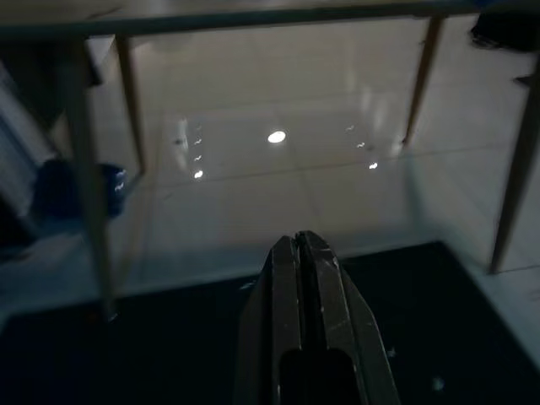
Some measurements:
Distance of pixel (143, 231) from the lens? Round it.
around 113 cm
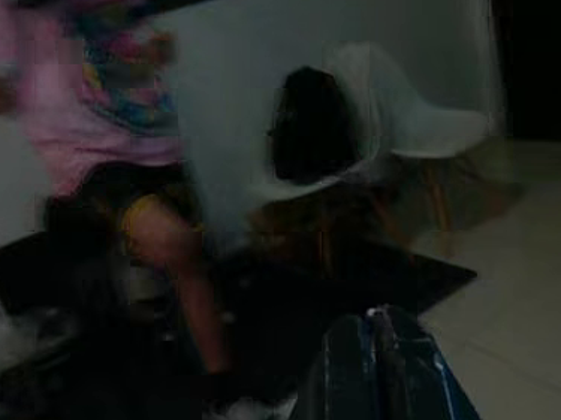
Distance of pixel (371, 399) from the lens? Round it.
around 8 cm
